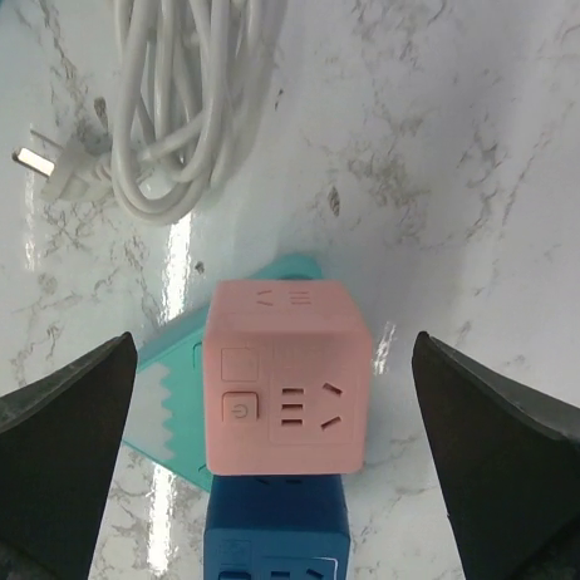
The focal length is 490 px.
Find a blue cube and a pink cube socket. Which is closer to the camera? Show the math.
Blue cube: pixel (274, 526), depth ≈ 19.4 cm
Pink cube socket: pixel (288, 347), depth ≈ 16.9 cm
Compare the depths: 16.9 < 19.4
Answer: pink cube socket
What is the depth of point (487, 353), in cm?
24.9
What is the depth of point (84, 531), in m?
0.111
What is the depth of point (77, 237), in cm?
27.6
